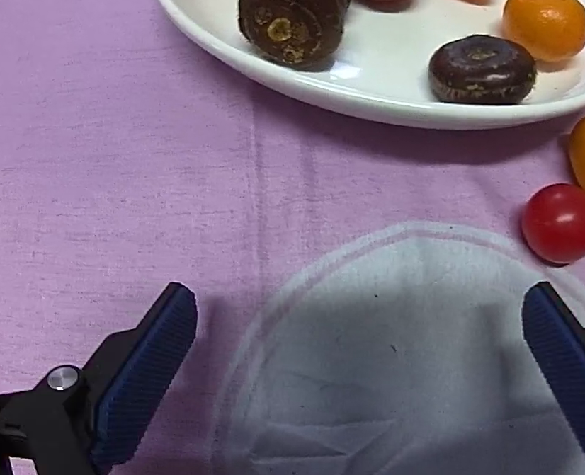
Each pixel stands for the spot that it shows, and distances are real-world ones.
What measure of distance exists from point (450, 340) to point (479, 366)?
0.043 feet

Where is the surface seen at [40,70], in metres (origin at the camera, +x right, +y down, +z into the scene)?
(-0.131, -0.076, 0.181)

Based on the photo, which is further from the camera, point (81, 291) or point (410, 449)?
point (81, 291)

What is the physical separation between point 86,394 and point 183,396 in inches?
1.96

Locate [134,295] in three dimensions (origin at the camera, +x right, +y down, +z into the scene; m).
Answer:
(-0.052, 0.020, 0.138)

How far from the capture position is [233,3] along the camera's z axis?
189 mm

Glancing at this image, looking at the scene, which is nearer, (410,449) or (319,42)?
(410,449)

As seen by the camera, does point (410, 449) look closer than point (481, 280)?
Yes

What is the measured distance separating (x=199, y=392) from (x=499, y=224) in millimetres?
117

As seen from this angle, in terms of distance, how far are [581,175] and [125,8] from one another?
0.767 feet

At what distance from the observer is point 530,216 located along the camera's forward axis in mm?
130

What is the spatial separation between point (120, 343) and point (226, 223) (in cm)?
6.5

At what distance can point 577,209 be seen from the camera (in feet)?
0.40

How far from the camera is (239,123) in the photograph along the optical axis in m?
0.17

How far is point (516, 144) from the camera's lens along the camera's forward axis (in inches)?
6.28

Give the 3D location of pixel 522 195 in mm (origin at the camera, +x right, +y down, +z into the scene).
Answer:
(87, -14, 150)

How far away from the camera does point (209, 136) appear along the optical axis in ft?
0.53

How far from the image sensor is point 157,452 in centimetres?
11.7

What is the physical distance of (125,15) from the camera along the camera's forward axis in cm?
19.5

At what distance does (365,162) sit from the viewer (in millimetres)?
156

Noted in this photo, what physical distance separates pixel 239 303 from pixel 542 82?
159mm
